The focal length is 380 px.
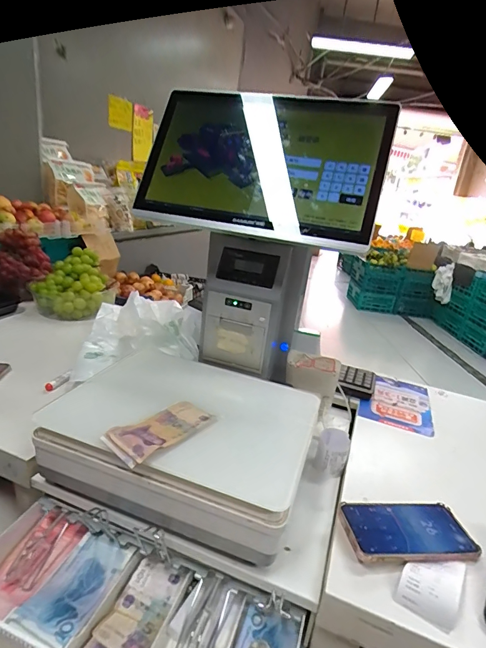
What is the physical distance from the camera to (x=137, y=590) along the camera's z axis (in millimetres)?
455

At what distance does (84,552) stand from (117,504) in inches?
2.80

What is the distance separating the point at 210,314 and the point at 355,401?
0.339 metres

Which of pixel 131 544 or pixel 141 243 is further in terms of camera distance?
pixel 141 243

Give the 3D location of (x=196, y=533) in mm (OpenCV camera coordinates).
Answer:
(-55, 246, 446)

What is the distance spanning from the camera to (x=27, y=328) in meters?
0.955

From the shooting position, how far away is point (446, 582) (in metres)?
0.401

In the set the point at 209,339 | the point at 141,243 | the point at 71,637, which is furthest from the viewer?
the point at 141,243

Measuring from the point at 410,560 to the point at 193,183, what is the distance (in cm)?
60.6

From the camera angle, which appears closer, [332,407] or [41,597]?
[41,597]

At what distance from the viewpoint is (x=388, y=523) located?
466mm

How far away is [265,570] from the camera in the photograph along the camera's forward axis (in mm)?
428

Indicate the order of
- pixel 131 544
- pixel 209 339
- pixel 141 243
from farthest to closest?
pixel 141 243
pixel 209 339
pixel 131 544

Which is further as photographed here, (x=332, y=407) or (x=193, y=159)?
(x=332, y=407)

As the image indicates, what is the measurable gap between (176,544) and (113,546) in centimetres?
9.0

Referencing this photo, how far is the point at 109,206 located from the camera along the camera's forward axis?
8.652ft

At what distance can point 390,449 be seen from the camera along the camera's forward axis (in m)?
0.659

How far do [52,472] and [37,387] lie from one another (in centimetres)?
24.1

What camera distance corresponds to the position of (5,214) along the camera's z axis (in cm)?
168.5

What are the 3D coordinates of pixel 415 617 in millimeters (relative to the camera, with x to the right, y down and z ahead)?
(173, 295, 381)

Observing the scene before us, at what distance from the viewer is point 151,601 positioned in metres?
0.445

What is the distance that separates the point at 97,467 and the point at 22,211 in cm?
206.2

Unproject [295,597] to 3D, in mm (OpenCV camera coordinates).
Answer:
(57, 298, 414)
